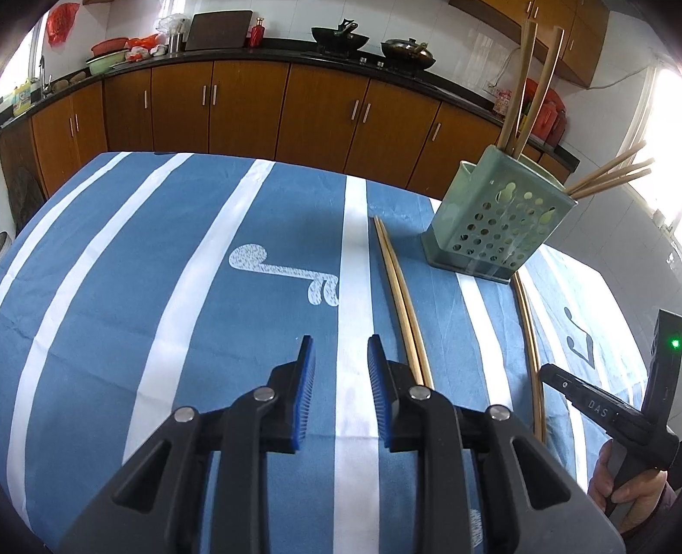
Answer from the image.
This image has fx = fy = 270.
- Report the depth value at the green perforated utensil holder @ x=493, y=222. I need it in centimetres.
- 22.8 centimetres
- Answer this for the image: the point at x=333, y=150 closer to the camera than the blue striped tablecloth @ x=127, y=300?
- no
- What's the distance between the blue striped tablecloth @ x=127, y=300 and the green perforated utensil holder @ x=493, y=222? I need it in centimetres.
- 33.6 centimetres
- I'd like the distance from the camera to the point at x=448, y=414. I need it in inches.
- 2.6 inches
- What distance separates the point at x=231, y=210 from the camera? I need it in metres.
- 0.258 metres
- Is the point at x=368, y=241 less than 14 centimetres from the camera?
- no
